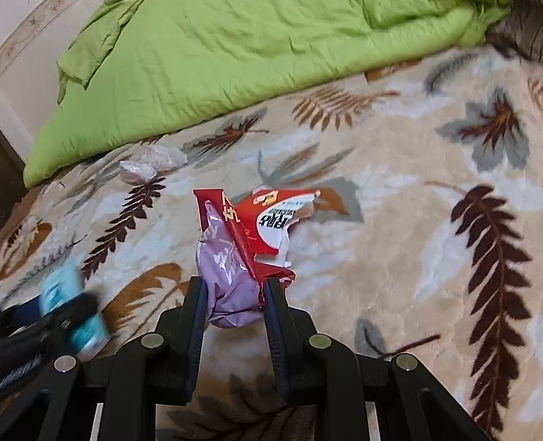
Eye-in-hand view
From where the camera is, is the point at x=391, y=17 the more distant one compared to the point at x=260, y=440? Yes.
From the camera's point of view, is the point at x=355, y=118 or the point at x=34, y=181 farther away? point at x=34, y=181
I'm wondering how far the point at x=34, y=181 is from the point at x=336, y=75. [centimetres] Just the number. 77.2
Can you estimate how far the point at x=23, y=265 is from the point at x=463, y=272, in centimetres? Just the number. 57.1
